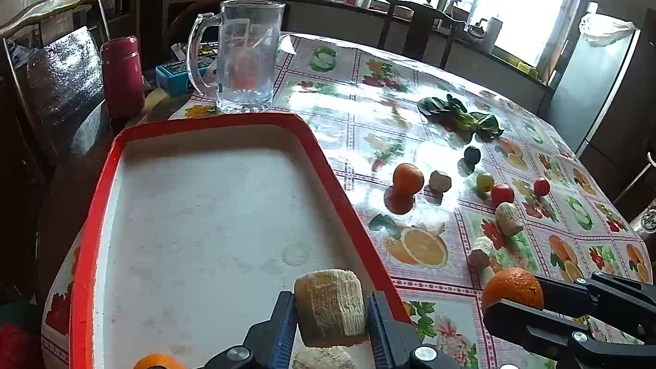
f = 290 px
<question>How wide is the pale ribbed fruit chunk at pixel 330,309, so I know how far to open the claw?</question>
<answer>26 mm.</answer>
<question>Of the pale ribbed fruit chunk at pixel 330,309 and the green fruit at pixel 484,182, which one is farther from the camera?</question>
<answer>The green fruit.</answer>
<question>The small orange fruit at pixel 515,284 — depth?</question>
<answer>115 mm.</answer>
